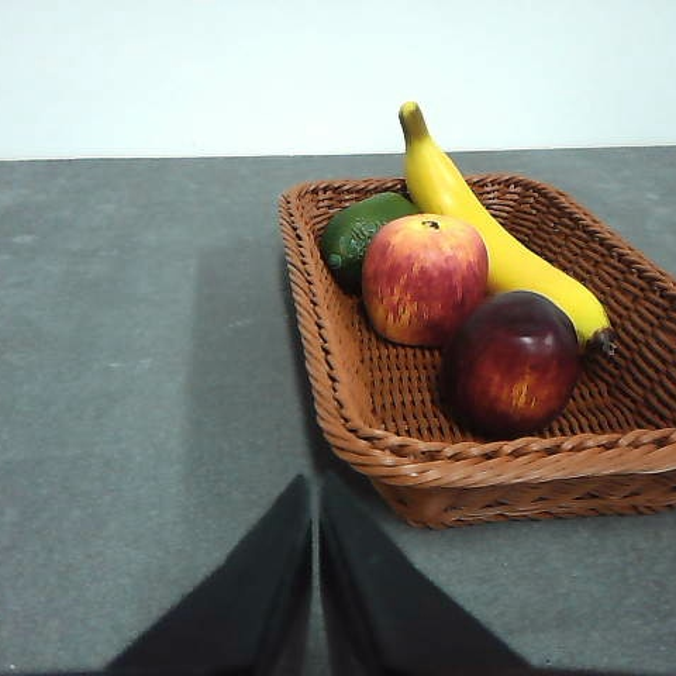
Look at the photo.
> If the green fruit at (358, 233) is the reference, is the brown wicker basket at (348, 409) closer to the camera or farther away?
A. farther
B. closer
B. closer
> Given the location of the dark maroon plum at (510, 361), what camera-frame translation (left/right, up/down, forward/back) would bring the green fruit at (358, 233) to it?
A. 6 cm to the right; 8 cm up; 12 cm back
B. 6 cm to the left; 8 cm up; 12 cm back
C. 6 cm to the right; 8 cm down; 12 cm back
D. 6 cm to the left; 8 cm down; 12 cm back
C. 6 cm to the right; 8 cm down; 12 cm back
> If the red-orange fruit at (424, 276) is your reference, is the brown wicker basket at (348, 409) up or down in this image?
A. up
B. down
B. down
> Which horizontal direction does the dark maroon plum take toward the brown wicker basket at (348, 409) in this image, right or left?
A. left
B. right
A. left
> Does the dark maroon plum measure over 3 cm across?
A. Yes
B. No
A. Yes
